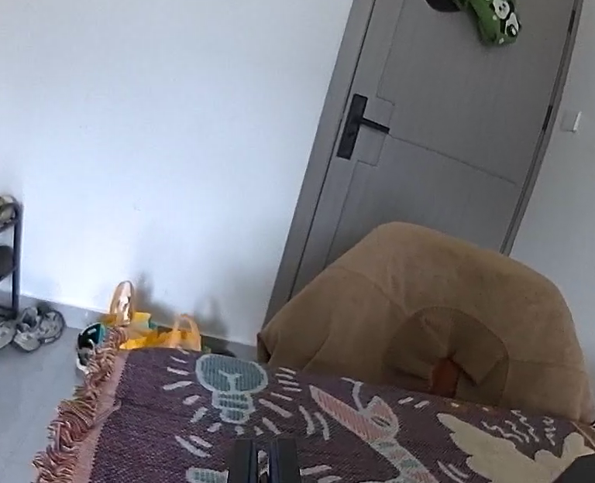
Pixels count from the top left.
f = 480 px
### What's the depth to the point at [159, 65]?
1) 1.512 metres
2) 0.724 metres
1

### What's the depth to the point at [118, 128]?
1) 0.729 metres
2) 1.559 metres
2

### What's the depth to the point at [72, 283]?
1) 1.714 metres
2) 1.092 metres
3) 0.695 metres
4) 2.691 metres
1

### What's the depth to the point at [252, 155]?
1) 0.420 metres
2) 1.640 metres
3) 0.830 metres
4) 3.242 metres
2

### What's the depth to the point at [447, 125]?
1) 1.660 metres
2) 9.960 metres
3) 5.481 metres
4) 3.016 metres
1

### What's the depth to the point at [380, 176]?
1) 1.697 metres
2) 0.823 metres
1

